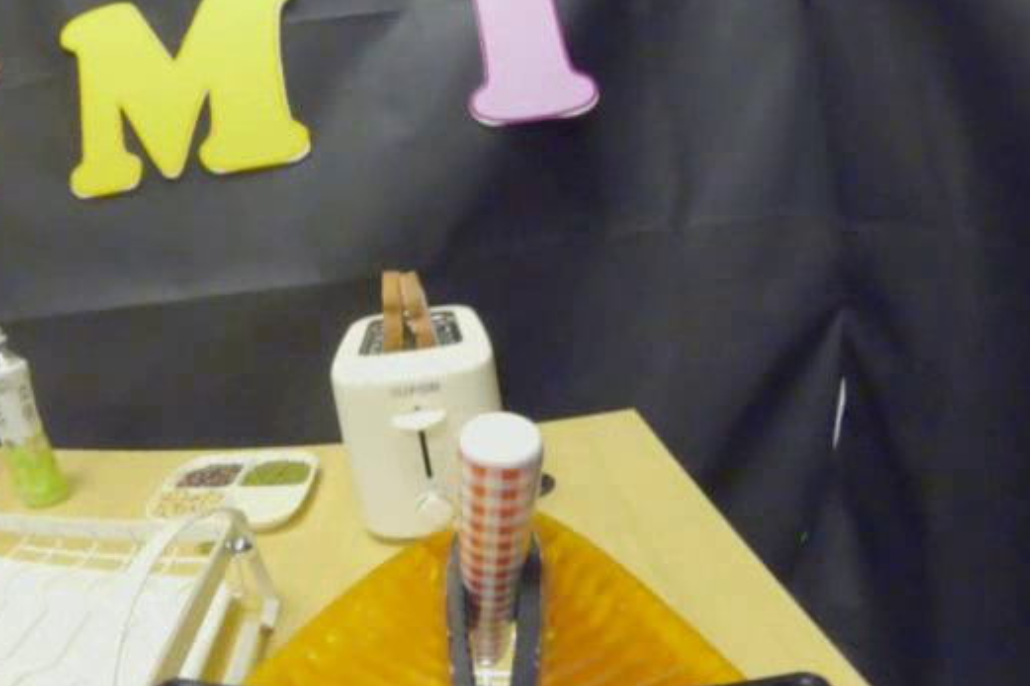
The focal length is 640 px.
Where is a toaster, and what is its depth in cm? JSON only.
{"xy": [404, 394], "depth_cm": 43.4}
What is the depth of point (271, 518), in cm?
48.9
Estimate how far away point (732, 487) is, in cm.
88.2
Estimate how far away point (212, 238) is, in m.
0.76
